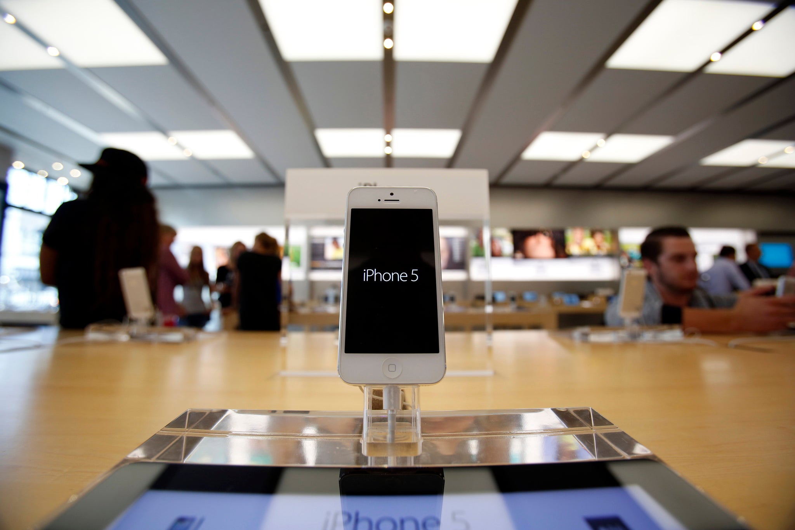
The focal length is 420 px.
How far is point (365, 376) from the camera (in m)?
0.251
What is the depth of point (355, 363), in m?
0.253
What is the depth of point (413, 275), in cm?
26.5
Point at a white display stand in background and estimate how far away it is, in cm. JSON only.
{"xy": [333, 196], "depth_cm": 47.9}
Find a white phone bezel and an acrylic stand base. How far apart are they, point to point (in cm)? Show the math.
White phone bezel: pixel (375, 361), depth ≈ 25.5 cm
Acrylic stand base: pixel (346, 438), depth ≈ 24.5 cm
Gap across the image ≈ 4.6 cm
Depth gap = 25.5 - 24.5 = 1.0 cm
Distance = √(gap across the image² + depth gap²) = √(4.6² + 1.0²) = 4.7 cm
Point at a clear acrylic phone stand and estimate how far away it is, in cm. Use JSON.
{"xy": [391, 421], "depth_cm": 24.7}
